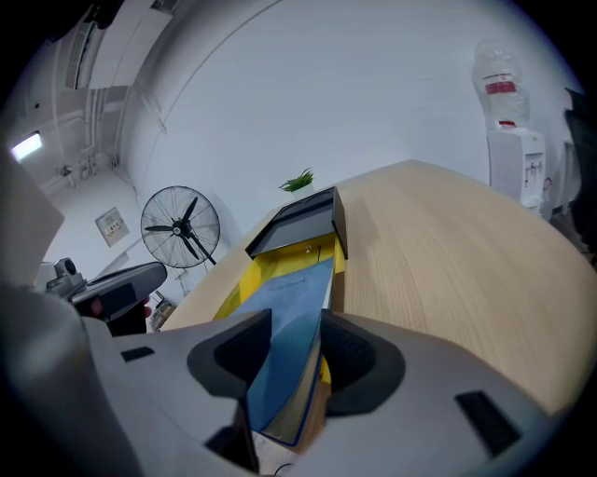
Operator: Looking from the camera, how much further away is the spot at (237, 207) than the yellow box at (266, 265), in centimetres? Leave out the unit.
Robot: 82.4
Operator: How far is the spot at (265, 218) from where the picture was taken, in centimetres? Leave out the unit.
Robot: 88.8
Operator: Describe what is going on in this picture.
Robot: A gripper is holding a blue book-like object at an open box with a yellow interior on a wooden table, with a fan, a small plant and a water dispenser in the background.
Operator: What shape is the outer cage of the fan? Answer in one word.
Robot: Round
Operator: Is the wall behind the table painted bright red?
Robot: No, the wall is white.
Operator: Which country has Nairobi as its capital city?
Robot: Nairobi is the capital of Kenya.
